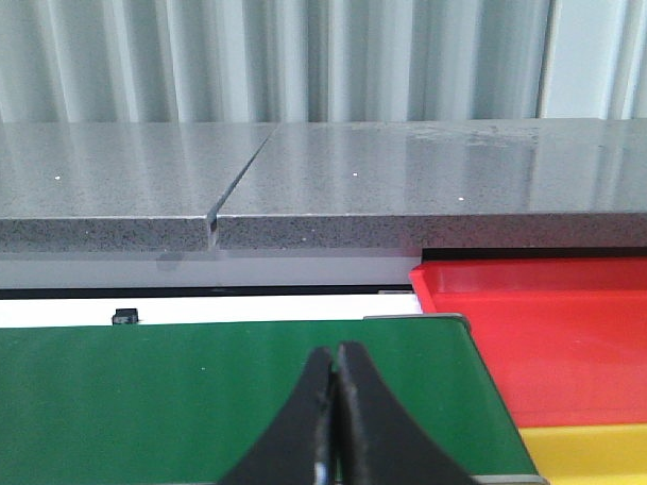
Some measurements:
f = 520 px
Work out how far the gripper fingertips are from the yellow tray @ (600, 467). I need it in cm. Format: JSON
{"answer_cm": 28.4}
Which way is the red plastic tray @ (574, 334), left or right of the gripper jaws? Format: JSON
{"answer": "right"}
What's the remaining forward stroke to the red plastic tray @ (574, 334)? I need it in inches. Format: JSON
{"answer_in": 12.6}
